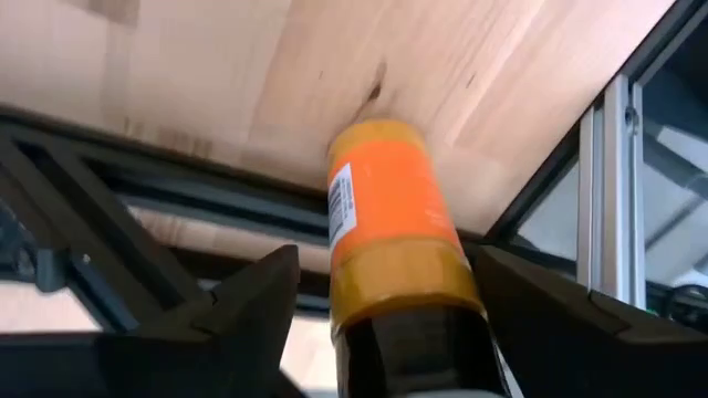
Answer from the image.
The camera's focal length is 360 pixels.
The orange bottle at (394, 226) — depth? Measure in cm. Format: JSON
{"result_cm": 10.7}
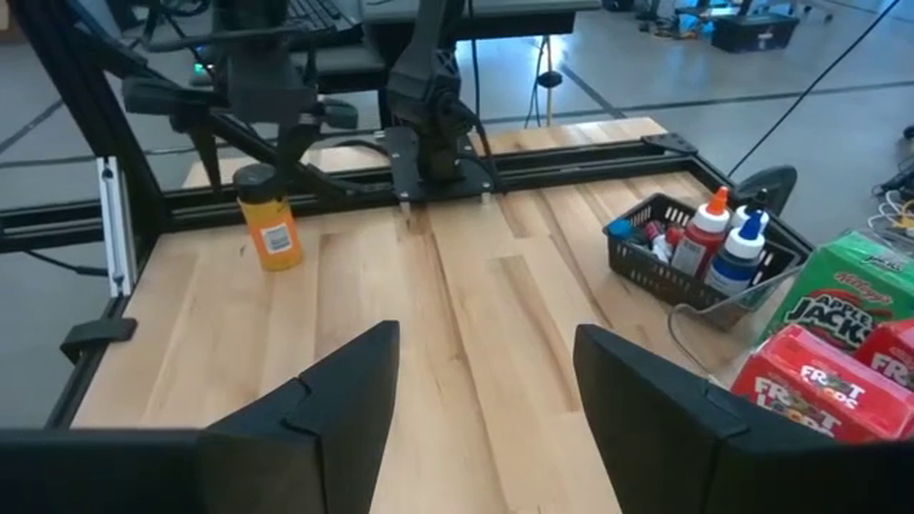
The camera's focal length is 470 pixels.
The black cap at (257, 182) — depth? Measure in cm. Format: JSON
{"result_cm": 45.8}
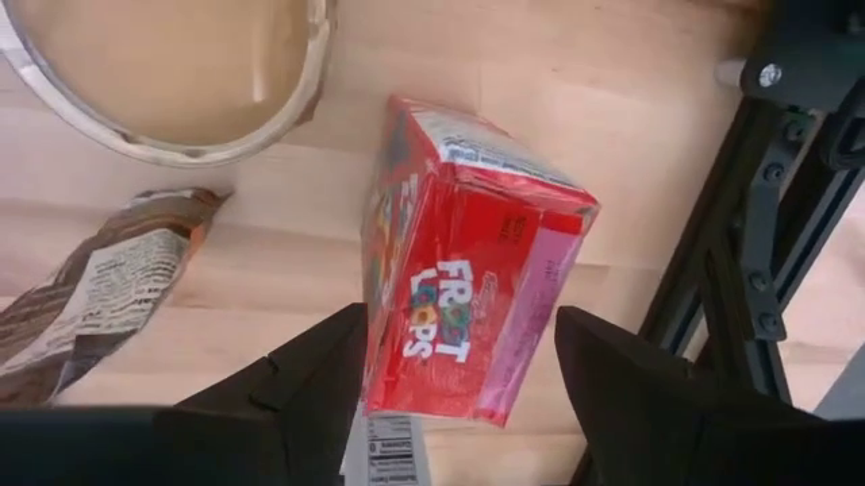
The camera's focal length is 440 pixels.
The brown taco-mix packet at (93, 292) — depth? Measure in cm. Format: JSON
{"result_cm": 14.3}
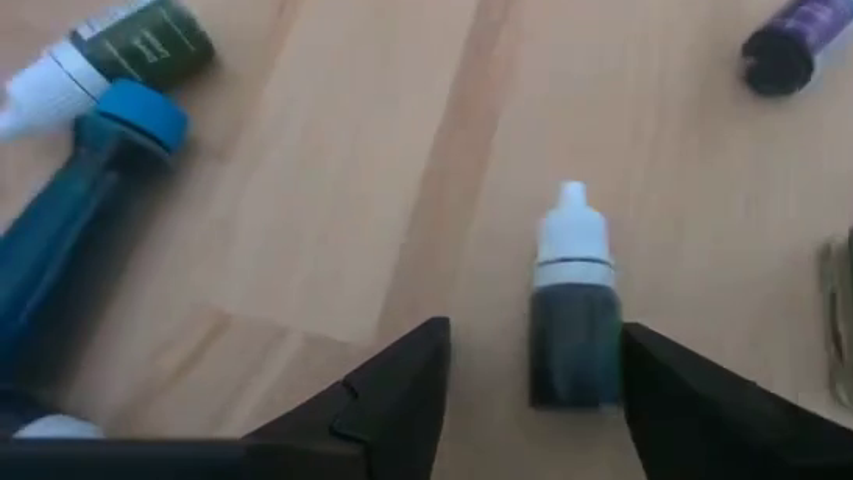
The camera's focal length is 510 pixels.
The purple bottle — depth? Measure in cm. Format: JSON
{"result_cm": 11.9}
